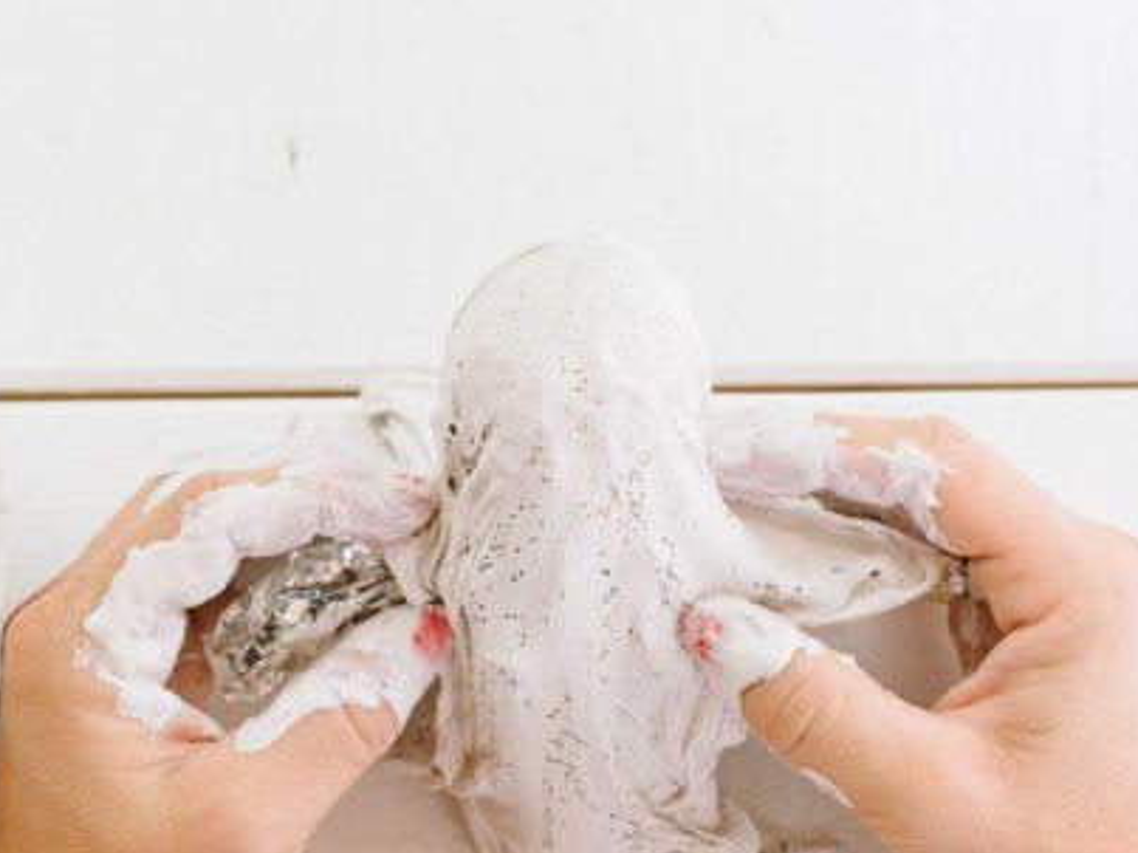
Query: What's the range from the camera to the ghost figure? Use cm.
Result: ~55.5 cm.
